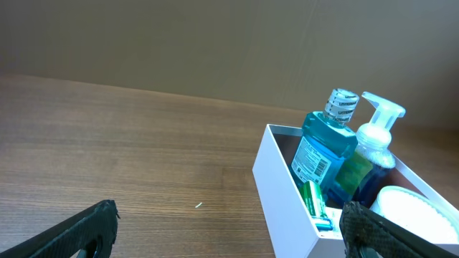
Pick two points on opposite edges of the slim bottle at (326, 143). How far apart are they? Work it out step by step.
True span ≈ 12.5 cm
Endpoints: (313, 180), (345, 90)
Span in pixels = √((345 - 313)² + (180 - 90)²) = 96 px
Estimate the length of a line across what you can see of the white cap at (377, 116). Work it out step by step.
True span ≈ 6.7 cm
Endpoints: (366, 145), (385, 99)
Span in pixels = √((385 - 366)² + (145 - 99)²) = 50 px
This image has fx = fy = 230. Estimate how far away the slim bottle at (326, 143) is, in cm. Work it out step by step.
Depth = focal length × true span / span in pixels = 230 × 12.5 / 96 = 29.9 cm
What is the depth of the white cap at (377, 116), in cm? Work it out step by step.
Depth = focal length × true span / span in pixels = 230 × 6.7 / 50 = 30.8 cm
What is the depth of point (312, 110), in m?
0.680
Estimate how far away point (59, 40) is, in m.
0.509
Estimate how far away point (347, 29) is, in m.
0.565
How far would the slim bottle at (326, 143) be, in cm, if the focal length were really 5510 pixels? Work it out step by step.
Depth = focal length × true span / span in pixels = 5510 × 12.5 / 96 = 717.4 cm
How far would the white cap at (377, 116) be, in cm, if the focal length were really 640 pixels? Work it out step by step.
Depth = focal length × true span / span in pixels = 640 × 6.7 / 50 = 85.8 cm
